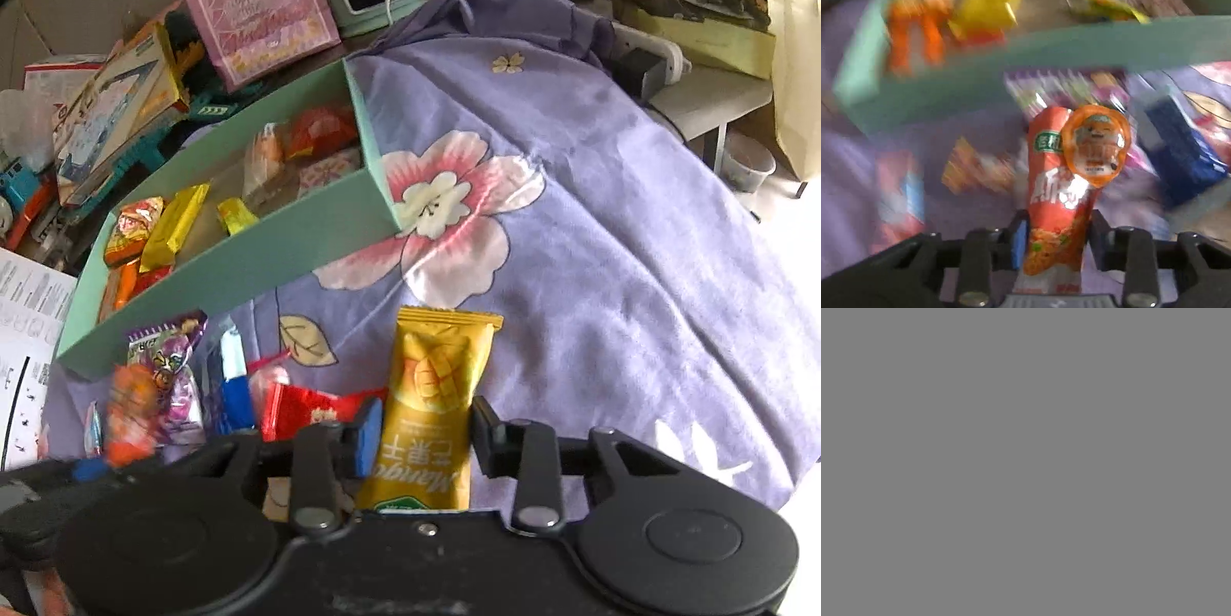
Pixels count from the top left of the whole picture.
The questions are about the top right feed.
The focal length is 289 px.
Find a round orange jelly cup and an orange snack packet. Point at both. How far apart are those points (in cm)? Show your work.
Round orange jelly cup: at (1095, 146), depth ≈ 14.3 cm
Orange snack packet: at (1056, 192), depth ≈ 14.0 cm
Gap across the image ≈ 3.0 cm
Depth gap = 14.3 − 14.0 = 0.3 cm
Straight-line distance = √(gap across the image² + depth gap²) = √(3.0² + 0.3²) = 3.0 cm
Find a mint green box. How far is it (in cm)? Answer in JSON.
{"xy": [1015, 53], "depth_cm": 19.0}
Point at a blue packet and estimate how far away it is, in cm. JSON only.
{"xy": [1180, 146], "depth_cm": 17.8}
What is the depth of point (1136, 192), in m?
0.183
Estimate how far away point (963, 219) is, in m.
0.177
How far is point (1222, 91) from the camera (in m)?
0.225
